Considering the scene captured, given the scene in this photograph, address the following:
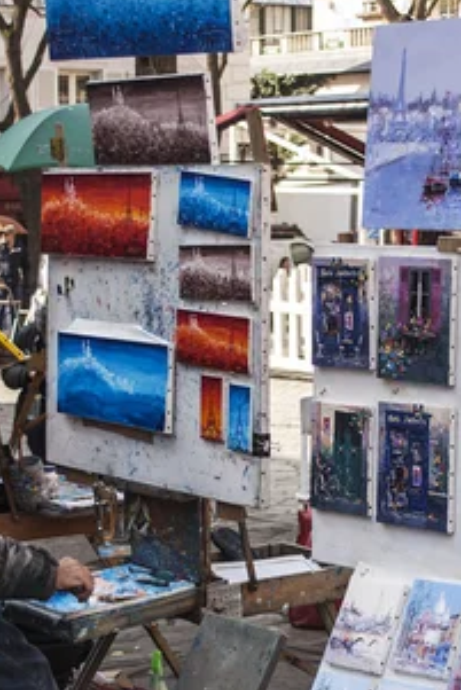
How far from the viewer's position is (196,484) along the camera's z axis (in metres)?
5.21

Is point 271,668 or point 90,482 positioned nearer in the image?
point 271,668

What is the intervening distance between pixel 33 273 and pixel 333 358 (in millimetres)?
13856

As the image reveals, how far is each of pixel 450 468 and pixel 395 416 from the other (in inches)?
7.4

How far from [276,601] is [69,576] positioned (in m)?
0.74

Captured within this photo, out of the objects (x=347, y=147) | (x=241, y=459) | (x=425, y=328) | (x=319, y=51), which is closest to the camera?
(x=425, y=328)

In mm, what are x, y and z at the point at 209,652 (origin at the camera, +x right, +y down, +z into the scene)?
(-49, 726, 4766)

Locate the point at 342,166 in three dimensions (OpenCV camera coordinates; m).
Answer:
(1.00, -1.60, 18.22)

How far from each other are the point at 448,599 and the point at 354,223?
25287 mm

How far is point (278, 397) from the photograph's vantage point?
17282mm

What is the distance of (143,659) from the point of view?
7.51 m

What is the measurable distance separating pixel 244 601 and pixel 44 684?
0.56 m

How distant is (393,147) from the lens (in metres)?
4.90

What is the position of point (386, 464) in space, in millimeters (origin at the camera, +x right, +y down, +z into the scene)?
(337, 258, 4380)

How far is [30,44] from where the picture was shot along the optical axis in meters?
48.8

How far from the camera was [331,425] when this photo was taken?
14.8 ft

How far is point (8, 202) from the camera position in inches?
1751

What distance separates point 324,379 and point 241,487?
0.60 m

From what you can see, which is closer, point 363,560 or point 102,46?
point 363,560

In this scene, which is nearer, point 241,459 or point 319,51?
point 241,459

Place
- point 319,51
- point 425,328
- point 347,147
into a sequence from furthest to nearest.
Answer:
point 319,51 → point 347,147 → point 425,328

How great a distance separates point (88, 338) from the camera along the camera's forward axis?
558cm

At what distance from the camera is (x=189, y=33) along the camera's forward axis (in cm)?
520
